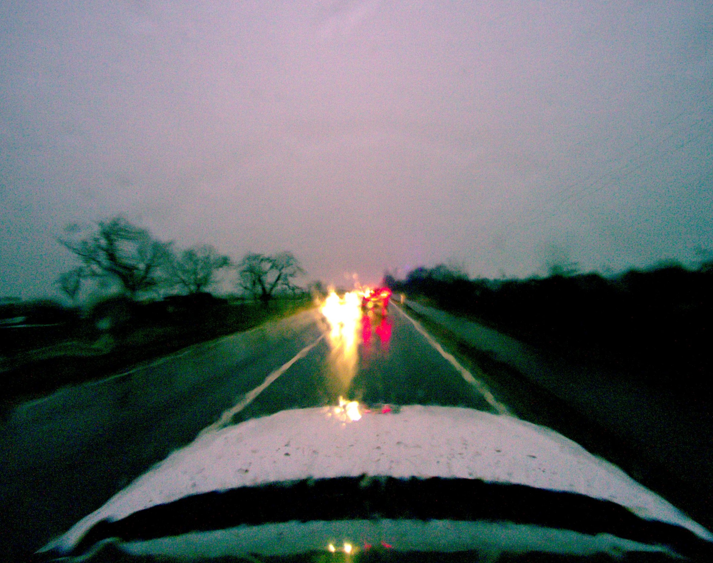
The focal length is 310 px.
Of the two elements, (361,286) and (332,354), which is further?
(361,286)

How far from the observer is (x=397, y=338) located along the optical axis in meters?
9.51

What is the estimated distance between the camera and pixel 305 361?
6803 mm

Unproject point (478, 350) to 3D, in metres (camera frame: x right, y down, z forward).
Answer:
(3.22, 1.77, 7.94)

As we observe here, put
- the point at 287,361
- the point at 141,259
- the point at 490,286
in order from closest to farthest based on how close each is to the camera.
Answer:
the point at 287,361, the point at 490,286, the point at 141,259

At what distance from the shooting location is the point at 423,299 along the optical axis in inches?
1620

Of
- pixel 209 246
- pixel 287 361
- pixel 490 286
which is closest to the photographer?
pixel 287 361

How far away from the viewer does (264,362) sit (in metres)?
6.75

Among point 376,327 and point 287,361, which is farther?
point 376,327

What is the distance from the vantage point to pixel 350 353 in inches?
287

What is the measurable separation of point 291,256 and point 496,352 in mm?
36487

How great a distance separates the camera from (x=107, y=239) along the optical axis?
99.6 feet

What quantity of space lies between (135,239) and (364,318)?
26.6 metres

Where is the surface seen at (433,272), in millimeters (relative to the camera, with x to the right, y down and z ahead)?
(13664, -1593, 54135)

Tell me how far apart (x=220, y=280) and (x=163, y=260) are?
8752mm

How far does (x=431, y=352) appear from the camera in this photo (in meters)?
7.21

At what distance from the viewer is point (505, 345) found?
8527mm

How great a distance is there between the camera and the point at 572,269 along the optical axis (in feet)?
40.0

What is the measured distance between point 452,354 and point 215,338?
943cm

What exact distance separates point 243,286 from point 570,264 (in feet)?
124

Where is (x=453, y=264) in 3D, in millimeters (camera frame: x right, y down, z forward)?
(8203, -1385, 25653)

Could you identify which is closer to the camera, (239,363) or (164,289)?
(239,363)

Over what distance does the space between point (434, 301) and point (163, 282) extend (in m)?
27.7
